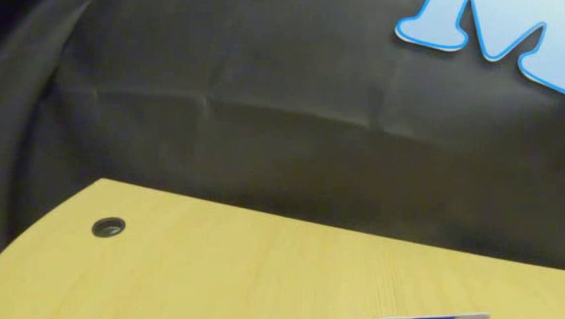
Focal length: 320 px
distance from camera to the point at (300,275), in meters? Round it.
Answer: 0.38
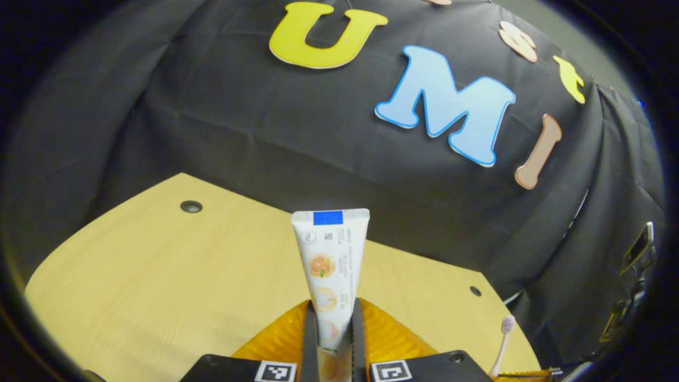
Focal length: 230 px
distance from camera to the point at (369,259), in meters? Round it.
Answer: 0.56
